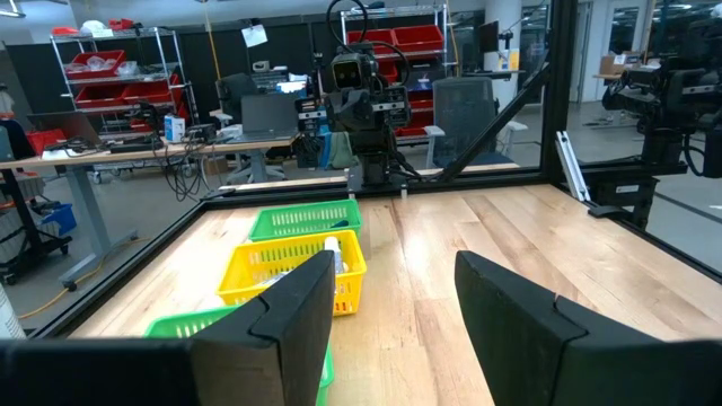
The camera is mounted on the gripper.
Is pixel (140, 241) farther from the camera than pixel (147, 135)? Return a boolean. True
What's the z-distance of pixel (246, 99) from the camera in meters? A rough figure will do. Approx. 2.2 m.
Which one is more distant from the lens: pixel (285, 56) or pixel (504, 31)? Pixel (285, 56).
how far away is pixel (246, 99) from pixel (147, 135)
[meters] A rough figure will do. Approx. 0.6 m.
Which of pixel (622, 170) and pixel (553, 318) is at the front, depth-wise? Pixel (553, 318).
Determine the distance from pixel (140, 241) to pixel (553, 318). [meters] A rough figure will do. Approx. 3.2 m.
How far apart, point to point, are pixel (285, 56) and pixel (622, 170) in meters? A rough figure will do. Approx. 4.4 m.
